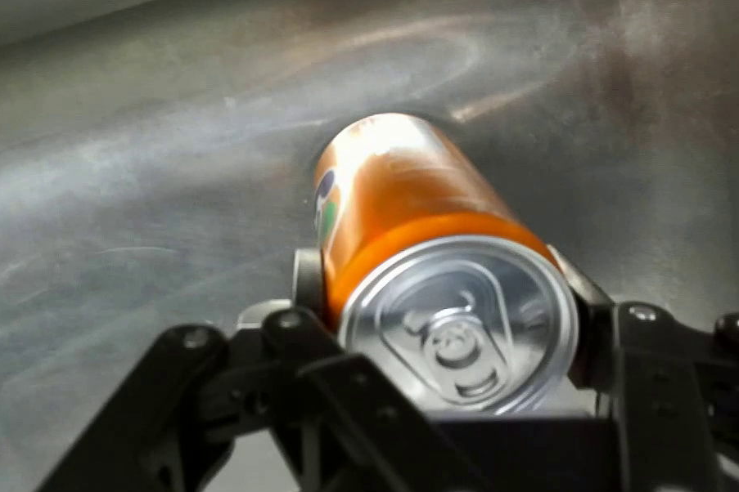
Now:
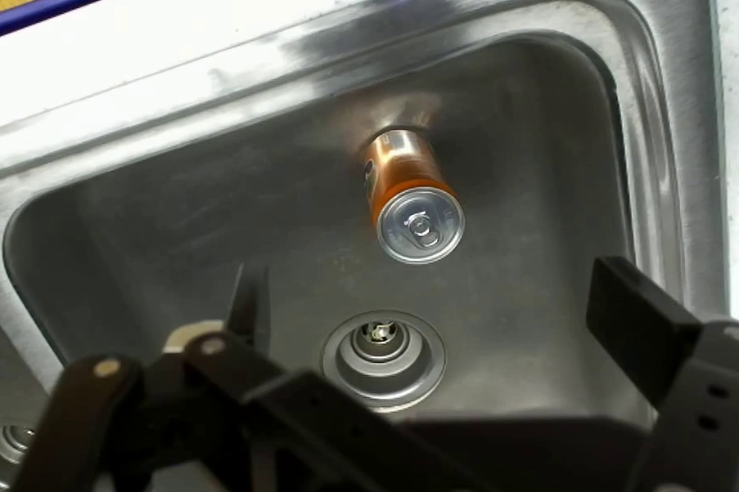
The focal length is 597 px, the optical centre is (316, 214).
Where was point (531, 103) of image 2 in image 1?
[679, 79]
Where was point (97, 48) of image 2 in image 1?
out of view
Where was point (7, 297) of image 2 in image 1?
out of view
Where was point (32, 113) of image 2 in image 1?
out of view
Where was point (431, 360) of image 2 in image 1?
out of view
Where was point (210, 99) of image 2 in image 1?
out of view
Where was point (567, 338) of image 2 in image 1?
out of view
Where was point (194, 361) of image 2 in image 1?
on the gripper
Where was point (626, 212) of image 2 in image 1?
out of view
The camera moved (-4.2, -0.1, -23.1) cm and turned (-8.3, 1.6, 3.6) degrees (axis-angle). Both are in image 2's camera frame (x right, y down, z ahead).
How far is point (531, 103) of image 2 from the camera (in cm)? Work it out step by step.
Same point in image 1: (679, 79)
Lens distortion: small
Corrected for the turn = (679, 79) rotated by (8.3, -1.6, -3.6) degrees = (661, -36)
Disparity in y = -36 - 103 = -139 px
Pixels from centre = -36 - 214 = -250 px
Depth = (focal length * move down - pixels from centre * move ahead) / disparity = (597 * (-0.1) - (-250) * (-23.1)) / (-139) = (-59.7 - 5775) / (-139) = -5834.7 / (-139) = 42.0 cm
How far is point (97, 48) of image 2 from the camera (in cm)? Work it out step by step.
Same point in image 1: out of view, so can't triangulate
Depth ~ 29.5 cm
